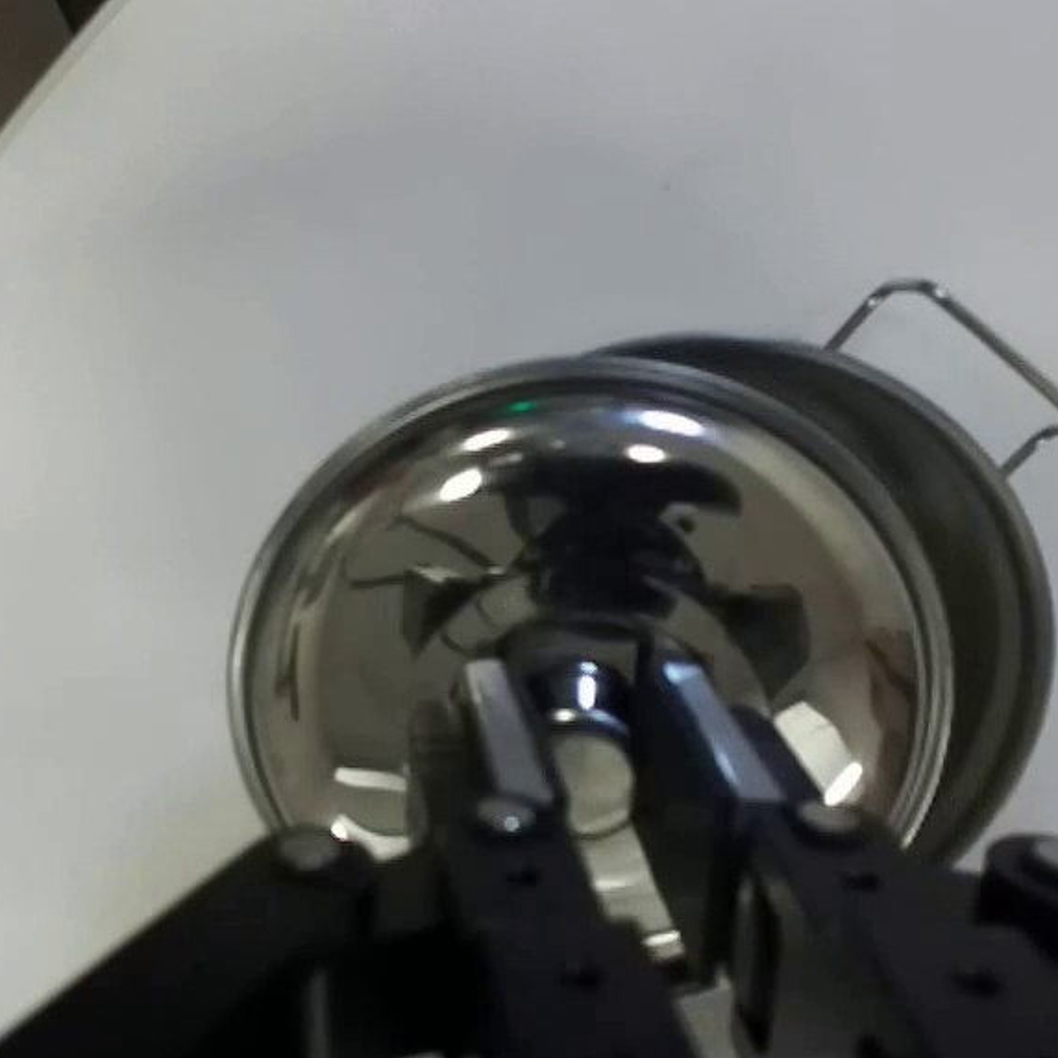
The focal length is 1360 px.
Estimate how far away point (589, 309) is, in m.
0.222
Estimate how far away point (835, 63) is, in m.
0.207
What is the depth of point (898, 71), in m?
0.206
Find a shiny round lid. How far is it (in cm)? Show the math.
Position in the image: (596, 496)
Endpoints: (240, 611), (935, 588)
Apparent size = √((935 − 240)² + (611 − 588)²) = 695 px
True size ≈ 9.1 cm
Distance from the camera = focal length × true size ÷ apparent size = 1360 × 9.1 ÷ 695 = 17.8 cm
